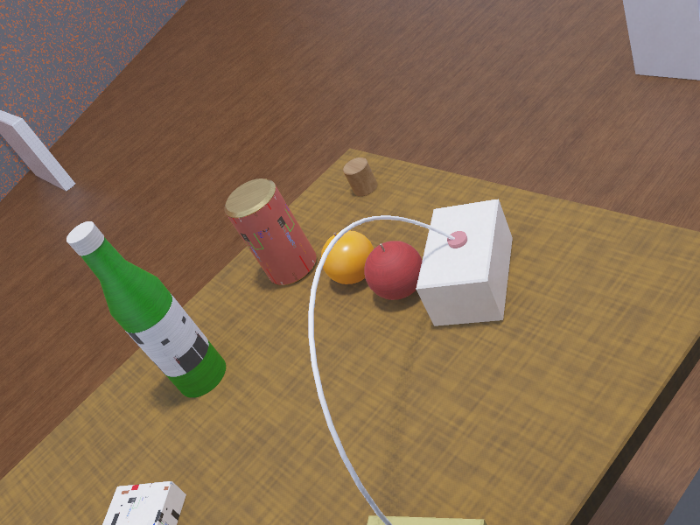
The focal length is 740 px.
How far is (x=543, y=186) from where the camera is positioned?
181.9cm

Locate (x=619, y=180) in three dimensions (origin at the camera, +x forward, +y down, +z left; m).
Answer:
(1.728, -0.192, -0.630)

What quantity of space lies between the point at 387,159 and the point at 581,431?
0.51m

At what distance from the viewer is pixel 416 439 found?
0.67 m

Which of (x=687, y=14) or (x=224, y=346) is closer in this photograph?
(x=224, y=346)

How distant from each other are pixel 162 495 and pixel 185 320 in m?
0.18

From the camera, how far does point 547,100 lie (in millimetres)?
2073

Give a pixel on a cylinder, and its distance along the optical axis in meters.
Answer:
(360, 177), 0.952 meters

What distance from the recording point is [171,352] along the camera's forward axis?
2.547 feet

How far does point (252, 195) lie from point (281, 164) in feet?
5.21

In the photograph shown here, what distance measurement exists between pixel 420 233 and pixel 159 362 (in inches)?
13.03

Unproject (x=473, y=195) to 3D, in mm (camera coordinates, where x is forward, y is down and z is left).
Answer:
(883, -80, -148)

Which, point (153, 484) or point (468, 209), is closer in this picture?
point (153, 484)

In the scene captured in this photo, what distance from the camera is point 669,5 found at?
5.825ft

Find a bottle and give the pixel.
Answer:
(150,315)

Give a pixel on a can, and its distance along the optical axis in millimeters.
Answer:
(270, 231), 845 millimeters

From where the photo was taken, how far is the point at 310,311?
49.6 centimetres

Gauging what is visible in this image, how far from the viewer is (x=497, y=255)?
73.5cm

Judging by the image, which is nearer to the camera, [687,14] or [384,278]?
[384,278]

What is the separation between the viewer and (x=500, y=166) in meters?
1.94
